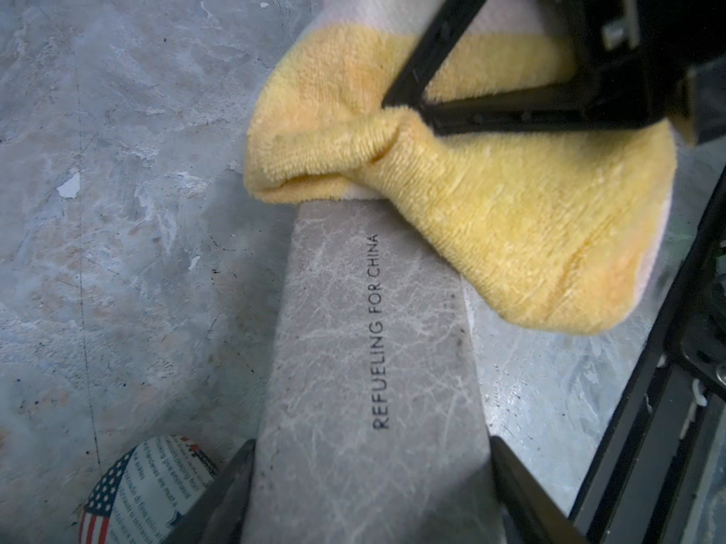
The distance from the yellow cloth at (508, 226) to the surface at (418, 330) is 5 centimetres.
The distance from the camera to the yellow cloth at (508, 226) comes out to 10 centimetres.
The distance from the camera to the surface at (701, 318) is 22 centimetres.
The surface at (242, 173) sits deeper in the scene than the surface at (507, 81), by 15 centimetres.
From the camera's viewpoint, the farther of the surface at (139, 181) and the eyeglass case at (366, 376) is the surface at (139, 181).
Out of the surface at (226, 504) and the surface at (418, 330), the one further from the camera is the surface at (418, 330).
